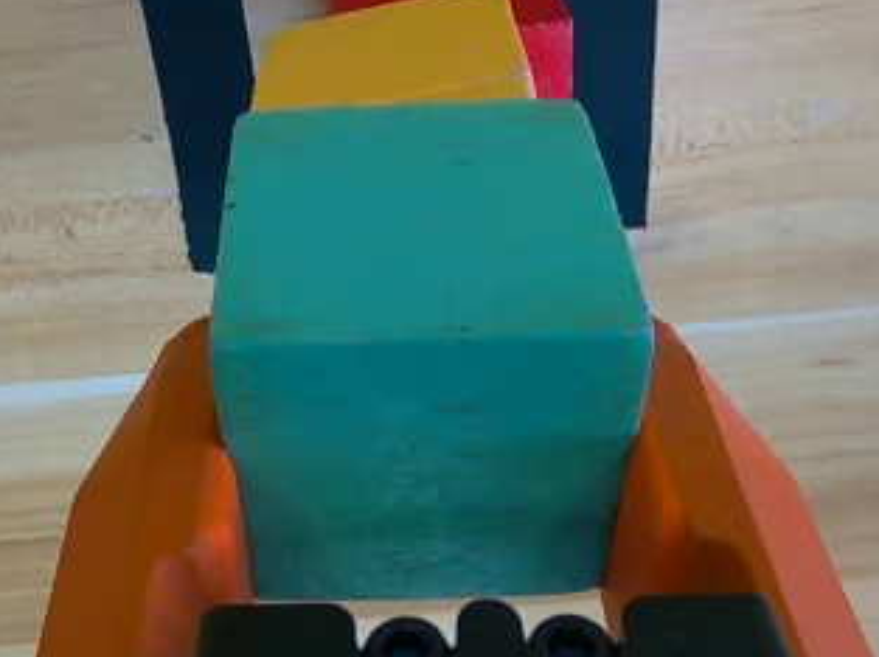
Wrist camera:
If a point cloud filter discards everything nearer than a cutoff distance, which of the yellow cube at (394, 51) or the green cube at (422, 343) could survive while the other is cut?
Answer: the yellow cube
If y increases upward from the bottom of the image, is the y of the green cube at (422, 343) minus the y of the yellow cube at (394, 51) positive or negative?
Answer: negative
